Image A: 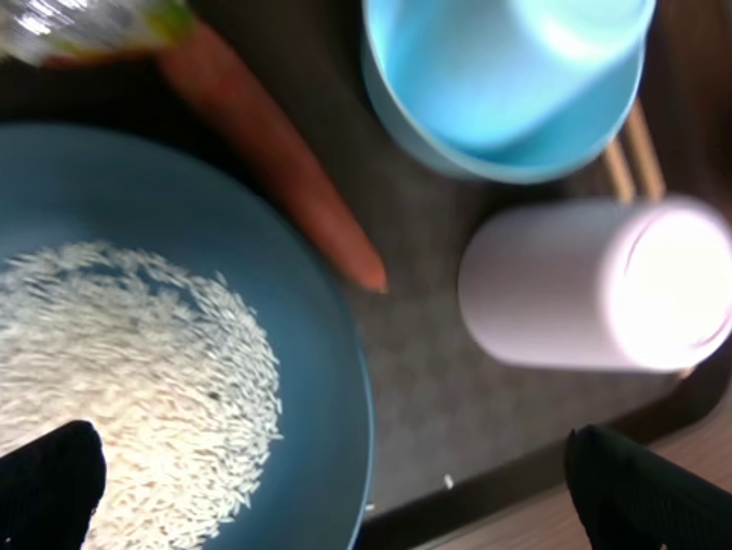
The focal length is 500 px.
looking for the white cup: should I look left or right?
right
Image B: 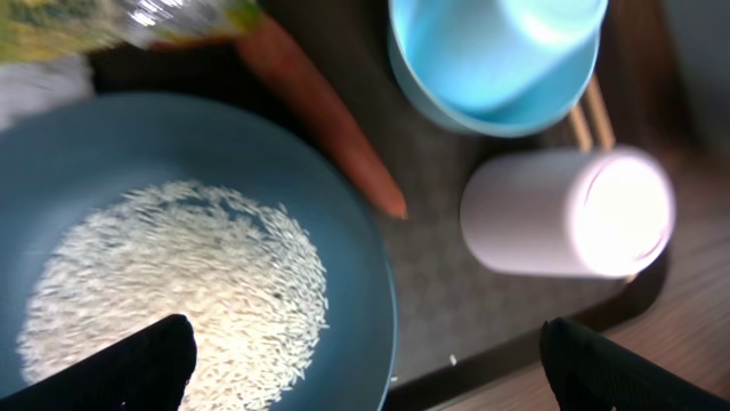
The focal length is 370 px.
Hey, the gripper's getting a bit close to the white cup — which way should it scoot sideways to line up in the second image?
right
